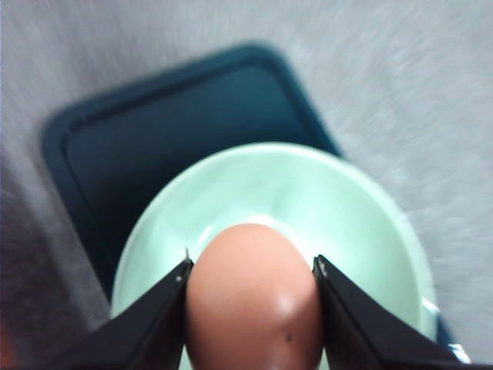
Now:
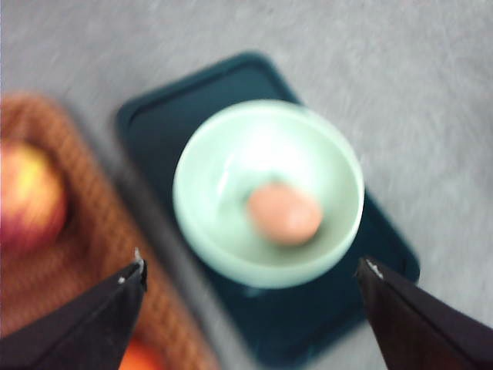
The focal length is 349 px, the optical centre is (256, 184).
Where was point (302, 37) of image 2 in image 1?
[330, 27]
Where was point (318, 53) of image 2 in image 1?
[351, 53]
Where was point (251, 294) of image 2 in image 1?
out of view
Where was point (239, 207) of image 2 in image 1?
hidden
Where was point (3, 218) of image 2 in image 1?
out of view
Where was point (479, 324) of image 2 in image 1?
on the gripper
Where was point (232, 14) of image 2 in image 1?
out of view
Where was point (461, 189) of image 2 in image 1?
out of view
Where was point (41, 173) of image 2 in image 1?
out of view
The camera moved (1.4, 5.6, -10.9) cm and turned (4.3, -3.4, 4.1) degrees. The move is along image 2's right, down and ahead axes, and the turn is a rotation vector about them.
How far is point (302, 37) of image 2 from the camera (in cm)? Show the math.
Same point in image 1: (330, 27)
Lens distortion: small
Without the rotation = (330, 27) rotated by (-4.3, 3.4, -4.1) degrees = (339, 50)
Disparity in x = 339 - 302 = 37 px
Pixels from centre = 339 - 256 = 83 px
Depth = (focal length × move right - pixels from centre × move ahead) / disparity = (349 × 1.4 - 83 × (-10.9)) / 37 = (488.6 - (-904.7)) / 37 = 1393.3 / 37 = 37.7 cm
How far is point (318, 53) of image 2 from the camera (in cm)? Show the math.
Same point in image 1: (351, 53)
Lens distortion: small
Without the rotation = (351, 53) rotated by (-4.3, 3.4, -4.1) degrees = (362, 73)
Disparity in x = 362 - 318 = 44 px
Pixels from centre = 362 - 256 = 106 px
Depth = (focal length × move right - pixels from centre × move ahead) / disparity = (349 × 1.4 - 106 × (-10.9)) / 44 = (488.6 - (-1155.4)) / 44 = 1644 / 44 = 37.4 cm
